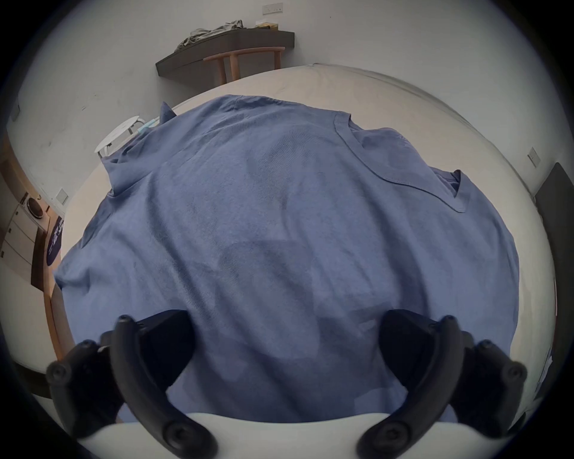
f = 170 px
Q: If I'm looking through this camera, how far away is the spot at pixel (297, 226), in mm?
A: 151 mm from the camera.
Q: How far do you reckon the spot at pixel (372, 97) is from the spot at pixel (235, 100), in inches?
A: ~12.9 in
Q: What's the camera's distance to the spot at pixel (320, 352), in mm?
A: Roughly 108 mm from the viewpoint.
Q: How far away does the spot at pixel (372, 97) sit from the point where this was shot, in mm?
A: I'd estimate 295 mm.
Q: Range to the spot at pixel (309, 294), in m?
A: It's 0.127 m away.
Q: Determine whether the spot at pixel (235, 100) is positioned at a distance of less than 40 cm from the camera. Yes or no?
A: Yes
